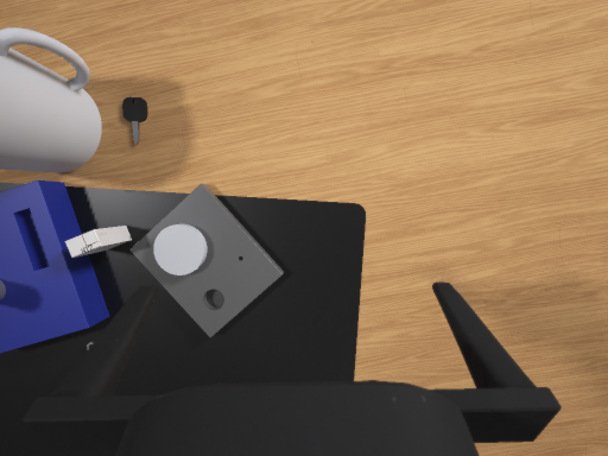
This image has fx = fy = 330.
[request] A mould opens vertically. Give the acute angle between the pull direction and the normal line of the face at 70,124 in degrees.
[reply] Approximately 88°.
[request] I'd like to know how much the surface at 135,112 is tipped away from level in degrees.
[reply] Approximately 0°.
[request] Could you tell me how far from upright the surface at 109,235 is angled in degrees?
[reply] Approximately 0°.
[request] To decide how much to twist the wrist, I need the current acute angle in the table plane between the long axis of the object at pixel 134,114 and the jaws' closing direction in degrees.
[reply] Approximately 89°.
